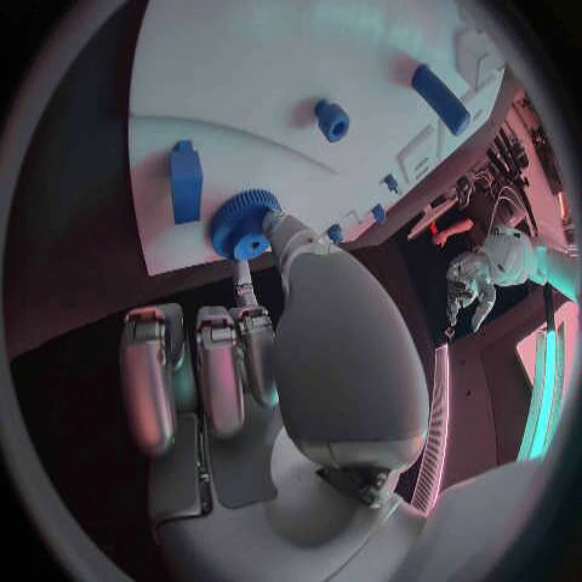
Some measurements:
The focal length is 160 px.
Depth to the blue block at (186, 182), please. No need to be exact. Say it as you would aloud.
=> two inches
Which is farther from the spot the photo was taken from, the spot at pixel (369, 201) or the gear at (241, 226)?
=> the spot at pixel (369, 201)
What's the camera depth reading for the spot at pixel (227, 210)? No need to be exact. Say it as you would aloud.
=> four inches
